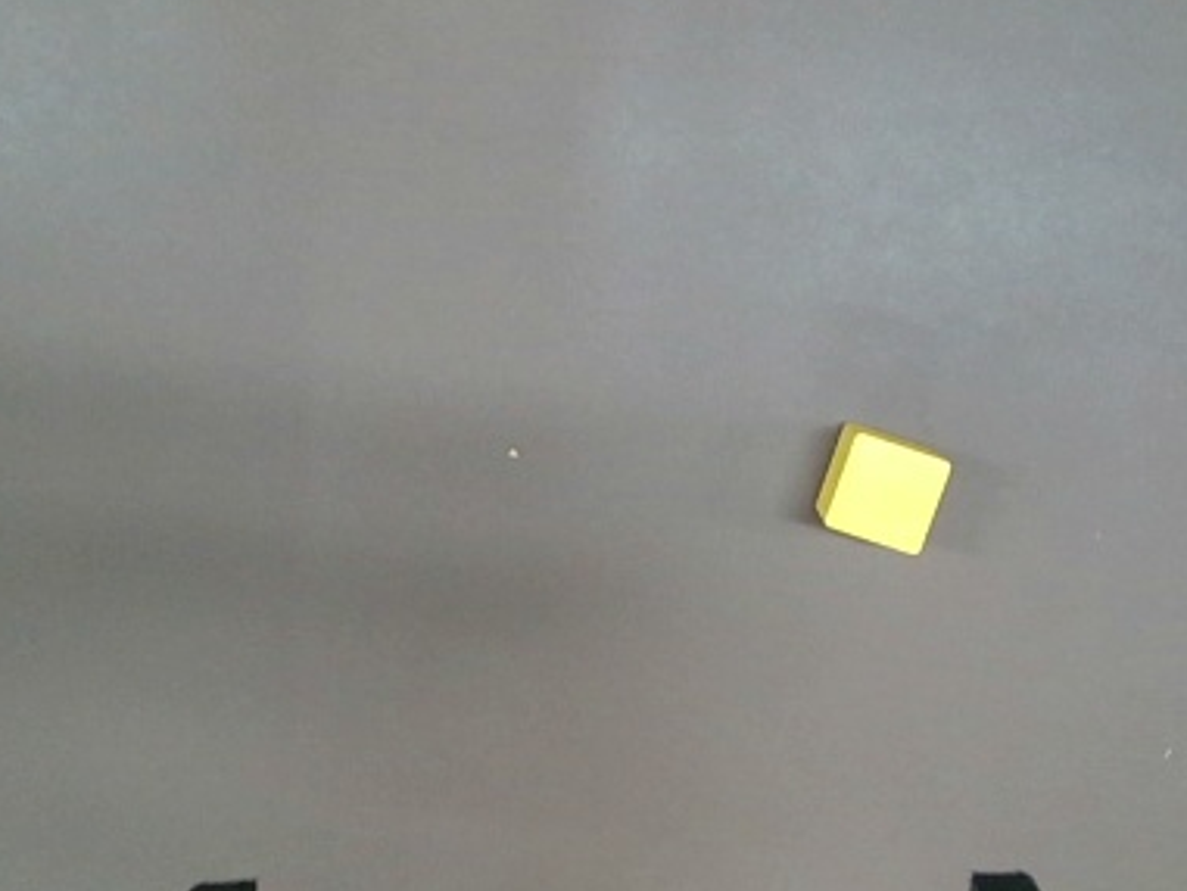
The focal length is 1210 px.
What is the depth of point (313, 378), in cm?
63.4
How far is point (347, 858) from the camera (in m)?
0.677
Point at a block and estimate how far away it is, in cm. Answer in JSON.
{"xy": [886, 493], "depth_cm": 59.3}
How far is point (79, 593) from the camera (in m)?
0.656
